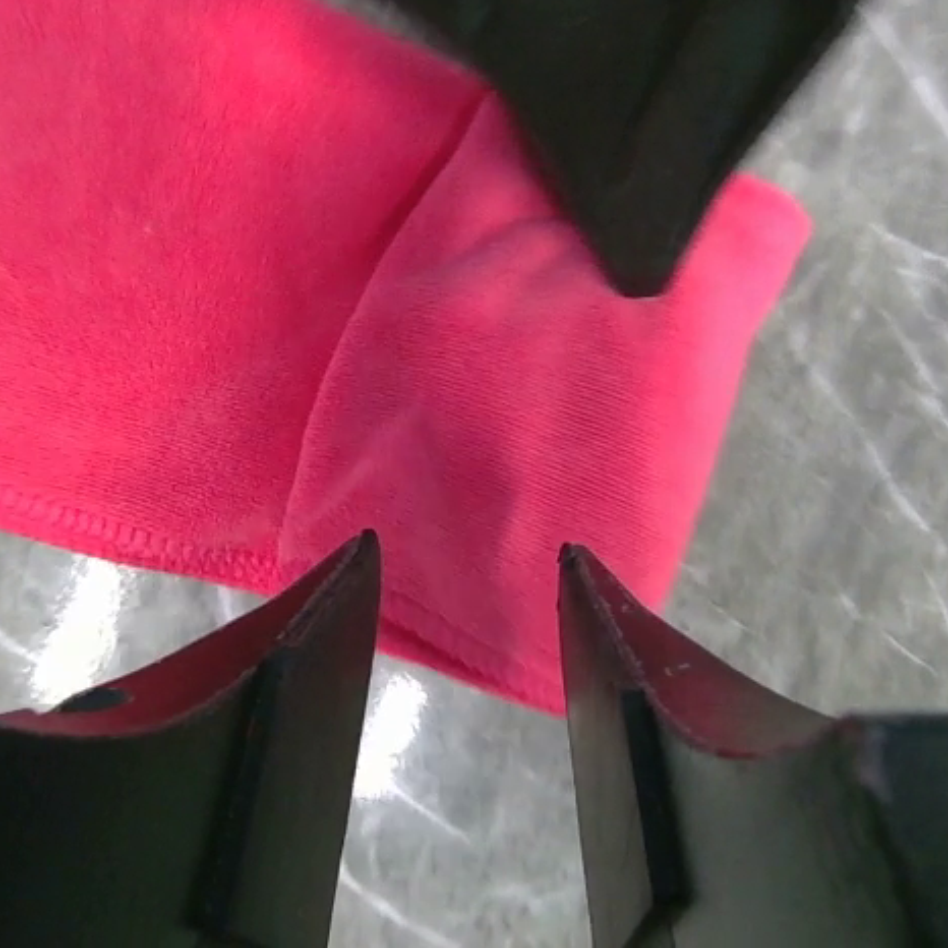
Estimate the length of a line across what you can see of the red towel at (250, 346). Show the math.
True size ≈ 14.0 cm
Edge pixels: (177, 572), (356, 20)
Size in pixels = sqrt((356 - 177)^2 + (572 - 20)^2) = 580 px
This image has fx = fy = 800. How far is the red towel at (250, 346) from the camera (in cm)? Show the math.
Depth = focal length * true size / size in pixels = 800 * 14.0 / 580 = 19.3 cm
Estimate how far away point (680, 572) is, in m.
0.241
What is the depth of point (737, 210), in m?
0.191
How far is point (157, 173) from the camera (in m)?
0.183
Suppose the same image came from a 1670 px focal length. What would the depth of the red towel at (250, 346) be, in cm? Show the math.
Depth = focal length * true size / size in pixels = 1670 * 14.0 / 580 = 40.3 cm
